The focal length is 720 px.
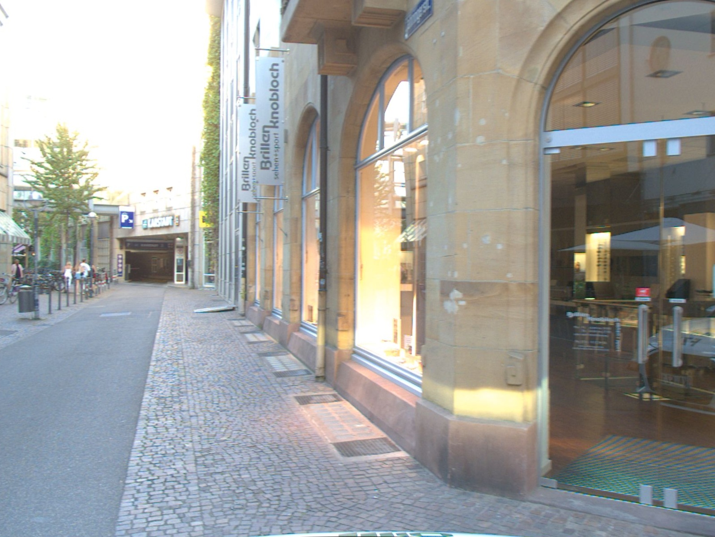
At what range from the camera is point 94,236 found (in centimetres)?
5939

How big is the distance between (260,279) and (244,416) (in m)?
13.0

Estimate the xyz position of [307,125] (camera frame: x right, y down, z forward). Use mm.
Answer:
(-813, -2189, 11620)

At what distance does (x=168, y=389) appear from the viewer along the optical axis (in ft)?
28.6

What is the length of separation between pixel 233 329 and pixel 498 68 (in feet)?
41.8

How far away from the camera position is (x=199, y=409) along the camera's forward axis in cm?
762

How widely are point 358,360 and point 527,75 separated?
4479 mm

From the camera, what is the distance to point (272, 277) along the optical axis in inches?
637

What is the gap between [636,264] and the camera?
61.8 feet

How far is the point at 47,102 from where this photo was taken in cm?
4996

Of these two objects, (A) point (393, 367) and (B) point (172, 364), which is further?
(B) point (172, 364)

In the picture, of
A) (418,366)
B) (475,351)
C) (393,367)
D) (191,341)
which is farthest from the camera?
(191,341)

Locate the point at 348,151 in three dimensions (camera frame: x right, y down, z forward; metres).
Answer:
(-0.11, -1.32, 8.54)

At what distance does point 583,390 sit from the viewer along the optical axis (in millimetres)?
8590

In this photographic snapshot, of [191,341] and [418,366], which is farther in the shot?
[191,341]

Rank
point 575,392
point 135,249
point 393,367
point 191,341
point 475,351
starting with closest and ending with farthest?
point 475,351 < point 393,367 < point 575,392 < point 191,341 < point 135,249

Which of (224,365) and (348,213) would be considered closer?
(348,213)

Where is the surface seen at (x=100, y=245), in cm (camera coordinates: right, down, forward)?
(-2112, -177, 5924)

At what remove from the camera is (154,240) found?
55.7 metres

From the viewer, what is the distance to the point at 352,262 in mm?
8617

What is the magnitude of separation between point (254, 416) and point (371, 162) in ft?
9.70

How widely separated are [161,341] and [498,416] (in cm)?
1073

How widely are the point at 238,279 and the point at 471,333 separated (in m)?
19.2
